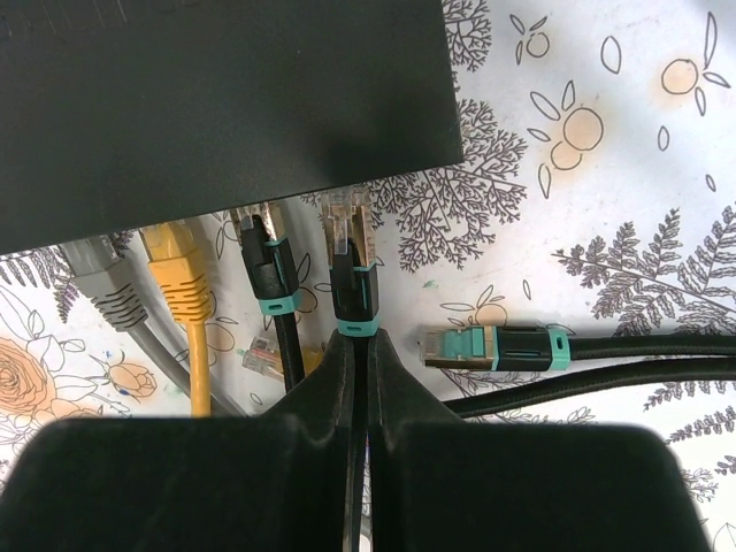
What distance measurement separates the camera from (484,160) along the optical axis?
124 mm

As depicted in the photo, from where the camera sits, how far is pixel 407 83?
9.5 centimetres

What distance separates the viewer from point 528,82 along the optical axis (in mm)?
115

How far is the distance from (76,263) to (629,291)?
0.549 ft

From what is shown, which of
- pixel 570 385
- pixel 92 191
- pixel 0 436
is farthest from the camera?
pixel 0 436

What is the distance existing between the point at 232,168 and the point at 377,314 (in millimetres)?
55

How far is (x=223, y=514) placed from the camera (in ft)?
0.10

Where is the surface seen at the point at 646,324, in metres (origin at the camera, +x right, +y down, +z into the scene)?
(0.085, 0.013, 0.137)

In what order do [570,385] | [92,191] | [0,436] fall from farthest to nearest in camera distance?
1. [0,436]
2. [570,385]
3. [92,191]

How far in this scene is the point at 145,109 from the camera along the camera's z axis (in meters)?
0.11

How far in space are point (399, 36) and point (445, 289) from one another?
7.4cm

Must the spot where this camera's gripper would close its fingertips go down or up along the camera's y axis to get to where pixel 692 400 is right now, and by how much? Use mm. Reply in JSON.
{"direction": "down", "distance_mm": 20}

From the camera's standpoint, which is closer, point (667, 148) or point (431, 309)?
point (667, 148)

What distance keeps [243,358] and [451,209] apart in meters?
0.09

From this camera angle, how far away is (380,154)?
4.00 inches

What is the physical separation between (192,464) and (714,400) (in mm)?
170

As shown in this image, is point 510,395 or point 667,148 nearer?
point 667,148

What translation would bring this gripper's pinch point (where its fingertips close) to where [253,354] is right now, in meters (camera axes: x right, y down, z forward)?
(-0.039, 0.007, 0.010)

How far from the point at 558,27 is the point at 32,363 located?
21.4 cm

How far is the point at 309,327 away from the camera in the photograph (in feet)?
0.50

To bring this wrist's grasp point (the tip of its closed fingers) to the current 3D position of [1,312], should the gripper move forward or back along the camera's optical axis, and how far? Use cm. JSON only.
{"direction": "forward", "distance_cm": 1.9}

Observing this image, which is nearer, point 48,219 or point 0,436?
point 48,219

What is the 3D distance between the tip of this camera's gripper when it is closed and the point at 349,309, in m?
0.03

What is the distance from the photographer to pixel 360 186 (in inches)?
4.59

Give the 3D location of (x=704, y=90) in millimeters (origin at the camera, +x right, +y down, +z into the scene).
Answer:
(83, -47, 110)

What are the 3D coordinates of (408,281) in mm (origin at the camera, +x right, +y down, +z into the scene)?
(13, 0, 142)

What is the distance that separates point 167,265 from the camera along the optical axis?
0.13 meters
